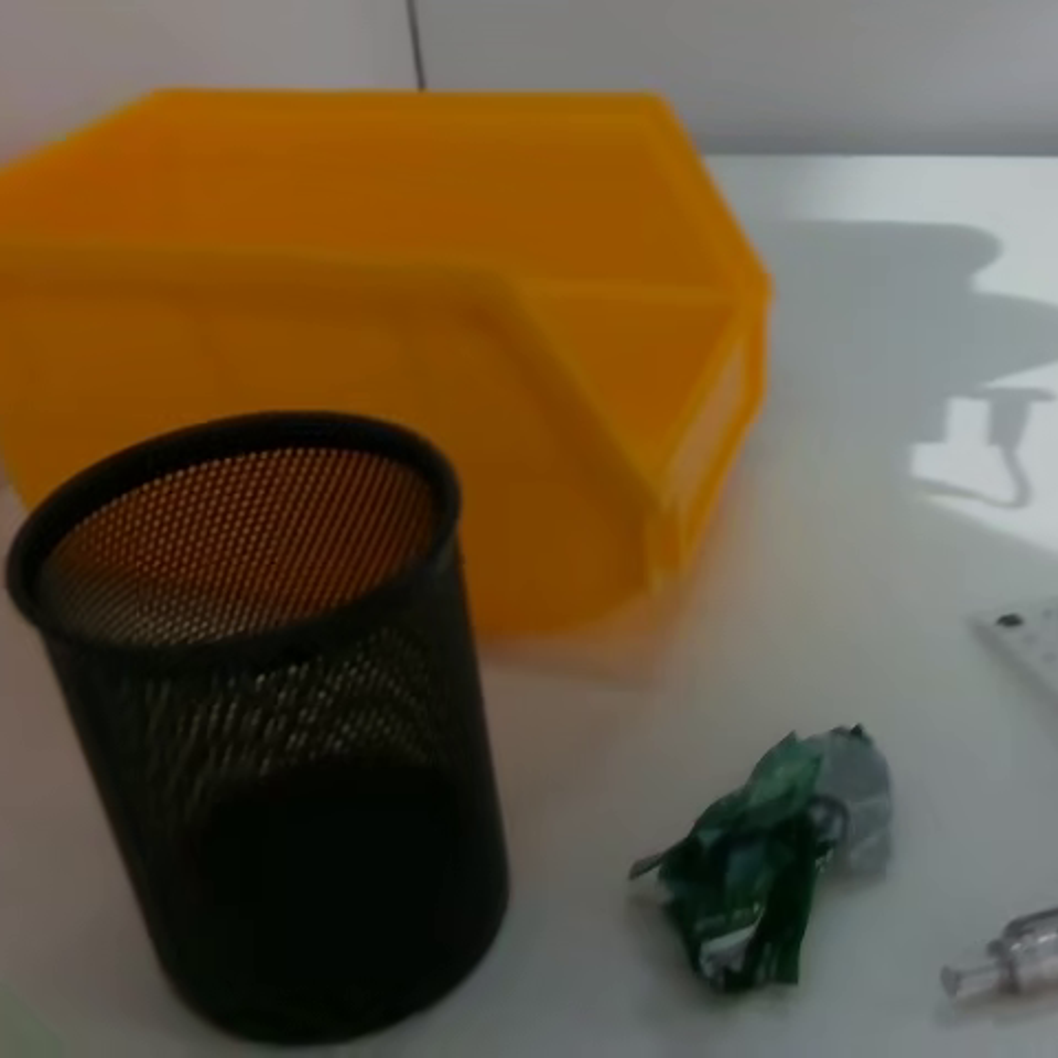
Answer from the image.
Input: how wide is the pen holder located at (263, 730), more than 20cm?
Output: No
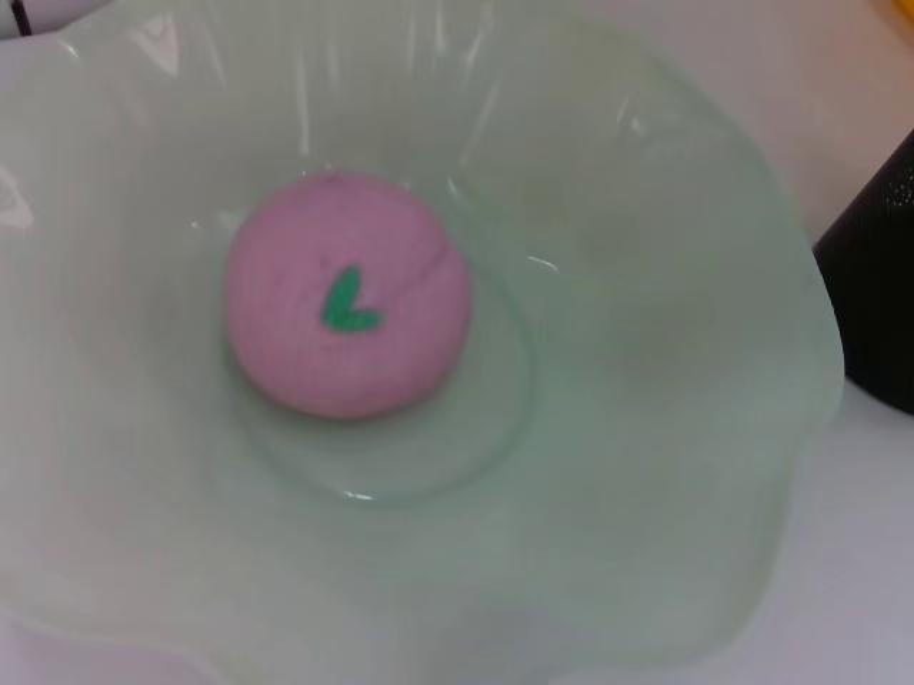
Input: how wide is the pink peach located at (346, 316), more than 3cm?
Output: Yes
